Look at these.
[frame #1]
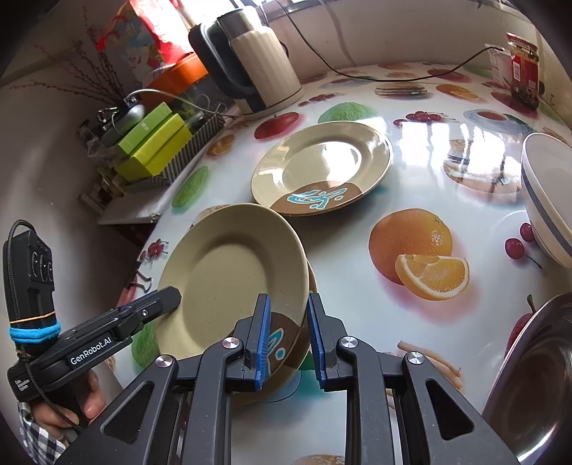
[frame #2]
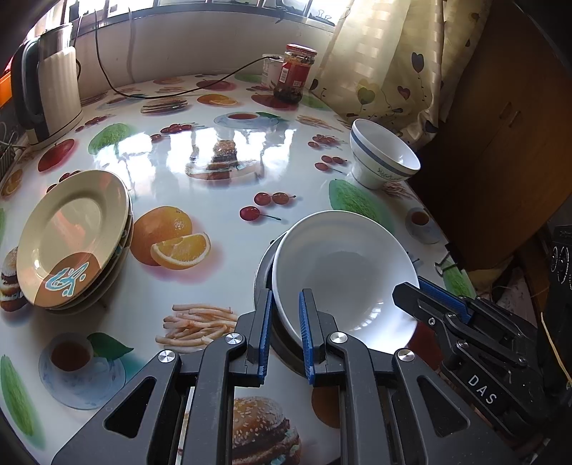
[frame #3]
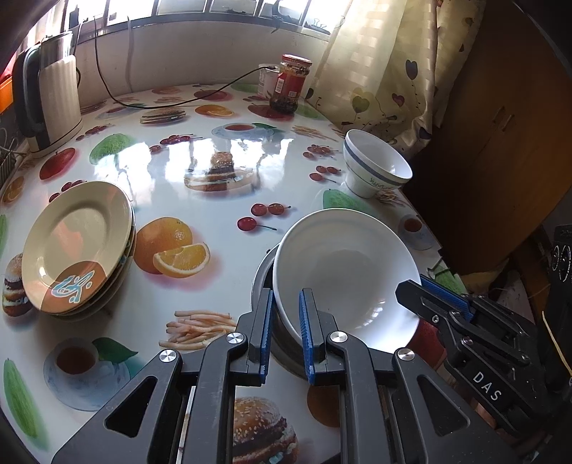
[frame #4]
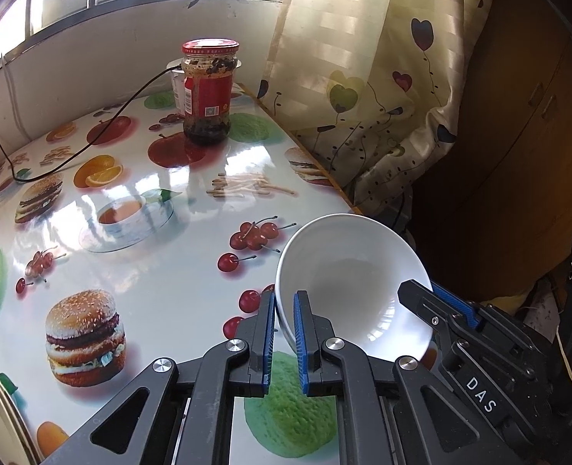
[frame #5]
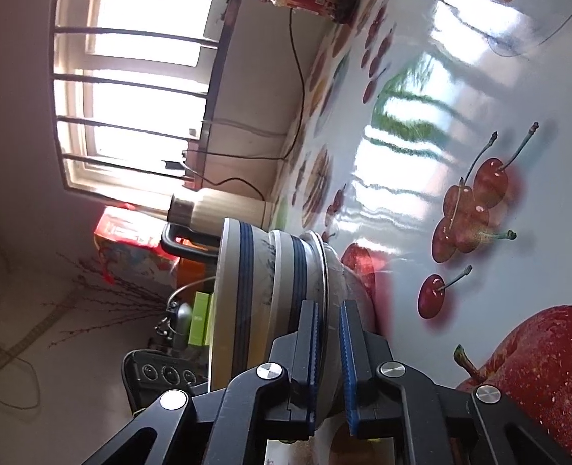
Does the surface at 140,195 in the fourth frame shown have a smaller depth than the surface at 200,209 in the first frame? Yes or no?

yes

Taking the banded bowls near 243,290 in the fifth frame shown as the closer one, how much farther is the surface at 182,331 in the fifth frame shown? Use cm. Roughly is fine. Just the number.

68

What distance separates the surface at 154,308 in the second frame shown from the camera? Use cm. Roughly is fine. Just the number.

15

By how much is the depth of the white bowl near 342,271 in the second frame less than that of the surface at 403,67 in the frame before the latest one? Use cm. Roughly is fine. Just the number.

20

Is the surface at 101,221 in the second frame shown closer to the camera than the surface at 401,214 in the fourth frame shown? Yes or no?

yes

